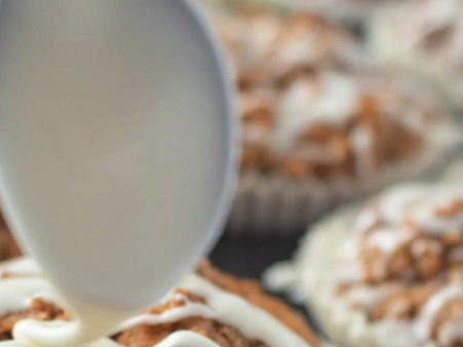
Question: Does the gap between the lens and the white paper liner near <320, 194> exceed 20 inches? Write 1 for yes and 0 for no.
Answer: 0

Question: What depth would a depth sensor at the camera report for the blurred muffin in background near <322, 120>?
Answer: 11.1 inches

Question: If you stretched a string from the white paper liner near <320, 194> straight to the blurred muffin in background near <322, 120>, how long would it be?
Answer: 0.7 inches

